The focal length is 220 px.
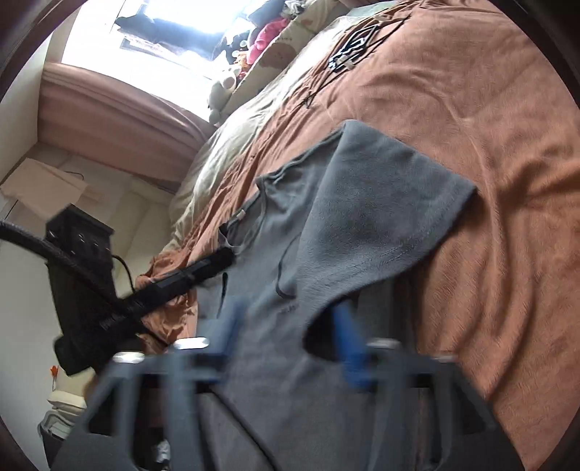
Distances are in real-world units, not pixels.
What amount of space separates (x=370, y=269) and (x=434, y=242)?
0.145 feet

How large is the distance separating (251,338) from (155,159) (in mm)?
1577

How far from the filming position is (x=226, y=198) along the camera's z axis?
0.74m

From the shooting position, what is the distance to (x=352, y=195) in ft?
0.52

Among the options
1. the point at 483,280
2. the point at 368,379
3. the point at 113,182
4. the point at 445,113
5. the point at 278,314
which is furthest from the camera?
the point at 113,182

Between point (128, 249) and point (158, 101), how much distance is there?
96.9cm

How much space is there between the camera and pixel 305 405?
166mm

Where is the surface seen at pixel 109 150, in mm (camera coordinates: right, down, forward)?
(-1324, -685, 1201)

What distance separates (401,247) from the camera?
0.438 feet

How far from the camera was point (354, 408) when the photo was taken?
12.9 cm

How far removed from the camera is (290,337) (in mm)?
231

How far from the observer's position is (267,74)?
1057 mm

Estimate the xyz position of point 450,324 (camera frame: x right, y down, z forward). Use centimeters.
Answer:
(9.1, 4.6, 10.4)

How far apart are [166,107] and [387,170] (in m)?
1.47

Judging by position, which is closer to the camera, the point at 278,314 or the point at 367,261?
the point at 367,261

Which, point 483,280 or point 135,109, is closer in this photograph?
point 483,280

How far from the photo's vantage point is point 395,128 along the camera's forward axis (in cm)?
19.9

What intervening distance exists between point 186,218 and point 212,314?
2.147 feet

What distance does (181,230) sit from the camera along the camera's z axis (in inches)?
40.73

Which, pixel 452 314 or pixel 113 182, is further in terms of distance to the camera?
pixel 113 182

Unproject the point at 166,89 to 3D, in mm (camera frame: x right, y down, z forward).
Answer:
(-871, -1086, 1179)

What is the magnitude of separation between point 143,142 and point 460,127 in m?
1.69

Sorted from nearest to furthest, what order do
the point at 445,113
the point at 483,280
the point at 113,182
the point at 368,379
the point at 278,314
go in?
the point at 368,379, the point at 483,280, the point at 445,113, the point at 278,314, the point at 113,182
